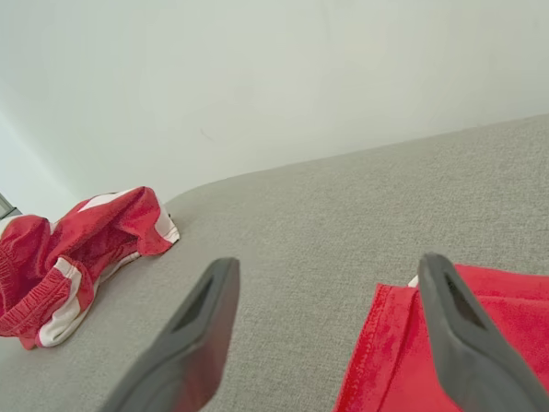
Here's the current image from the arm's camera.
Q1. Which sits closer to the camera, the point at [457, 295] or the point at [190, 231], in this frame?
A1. Going with the point at [457, 295].

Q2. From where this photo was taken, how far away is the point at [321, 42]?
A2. 616 mm from the camera.

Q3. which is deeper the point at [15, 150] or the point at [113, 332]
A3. That would be the point at [15, 150].

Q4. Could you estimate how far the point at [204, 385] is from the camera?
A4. I'd estimate 86 mm.

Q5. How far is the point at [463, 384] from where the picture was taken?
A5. About 74 mm.

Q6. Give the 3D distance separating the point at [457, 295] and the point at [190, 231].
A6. approx 429 mm

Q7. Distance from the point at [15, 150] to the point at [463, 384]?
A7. They're about 1312 mm apart.

